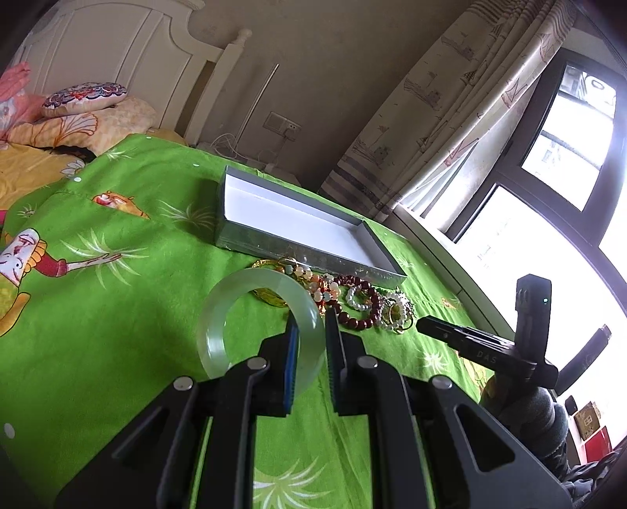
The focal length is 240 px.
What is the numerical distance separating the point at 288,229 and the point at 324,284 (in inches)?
4.77

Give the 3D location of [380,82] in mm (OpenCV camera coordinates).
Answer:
(353, -903, 968)

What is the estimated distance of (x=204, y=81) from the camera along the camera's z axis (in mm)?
750

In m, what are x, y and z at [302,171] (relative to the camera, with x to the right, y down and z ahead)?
(-0.051, -0.449, 1.207)

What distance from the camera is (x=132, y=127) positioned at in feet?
1.870

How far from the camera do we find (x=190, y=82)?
72.5cm

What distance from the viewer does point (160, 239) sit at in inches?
7.61

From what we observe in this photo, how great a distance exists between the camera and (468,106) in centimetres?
57.0

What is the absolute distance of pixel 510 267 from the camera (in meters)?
0.786

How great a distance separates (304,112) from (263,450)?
1.211 metres

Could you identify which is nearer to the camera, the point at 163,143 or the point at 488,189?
the point at 163,143

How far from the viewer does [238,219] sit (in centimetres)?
29.0

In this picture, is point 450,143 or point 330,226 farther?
point 450,143

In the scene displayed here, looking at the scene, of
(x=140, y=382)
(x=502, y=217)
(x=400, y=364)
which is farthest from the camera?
(x=502, y=217)

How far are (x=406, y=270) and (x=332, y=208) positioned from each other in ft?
0.685

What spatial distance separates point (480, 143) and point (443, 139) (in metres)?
0.315

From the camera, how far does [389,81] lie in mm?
970
